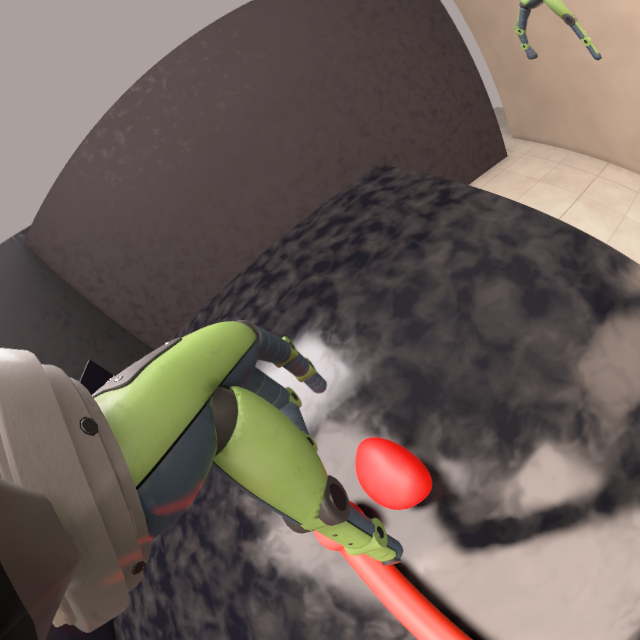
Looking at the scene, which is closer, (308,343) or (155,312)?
(308,343)

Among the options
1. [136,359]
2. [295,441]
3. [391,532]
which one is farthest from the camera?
[136,359]

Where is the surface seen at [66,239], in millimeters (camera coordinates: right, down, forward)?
(-1419, -451, 1049)

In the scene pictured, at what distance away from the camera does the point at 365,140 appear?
4.272 feet

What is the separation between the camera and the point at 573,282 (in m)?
0.226

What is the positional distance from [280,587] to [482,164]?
91.37 inches

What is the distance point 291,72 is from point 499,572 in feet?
5.569

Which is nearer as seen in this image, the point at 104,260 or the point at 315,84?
the point at 315,84

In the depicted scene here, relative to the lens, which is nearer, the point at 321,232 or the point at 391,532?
the point at 391,532

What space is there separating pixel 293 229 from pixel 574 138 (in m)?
2.190

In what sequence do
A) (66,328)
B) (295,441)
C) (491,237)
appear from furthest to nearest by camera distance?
1. (66,328)
2. (491,237)
3. (295,441)

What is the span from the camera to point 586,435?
14.8 cm

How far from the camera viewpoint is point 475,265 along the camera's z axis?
1.084ft

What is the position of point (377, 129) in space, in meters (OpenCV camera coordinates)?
(0.321, -1.064, 1.278)

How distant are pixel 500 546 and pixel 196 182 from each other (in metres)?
1.566

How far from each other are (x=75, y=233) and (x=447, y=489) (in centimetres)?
180.9

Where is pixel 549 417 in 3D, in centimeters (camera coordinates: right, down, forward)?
(20.9, 8.9, 18.1)

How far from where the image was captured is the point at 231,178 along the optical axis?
123.2 centimetres

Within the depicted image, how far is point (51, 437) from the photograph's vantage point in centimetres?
2.5

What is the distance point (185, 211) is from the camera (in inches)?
49.08

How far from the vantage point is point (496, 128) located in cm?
140.7

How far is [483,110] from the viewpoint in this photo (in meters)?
1.308

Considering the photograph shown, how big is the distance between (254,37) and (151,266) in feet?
4.407
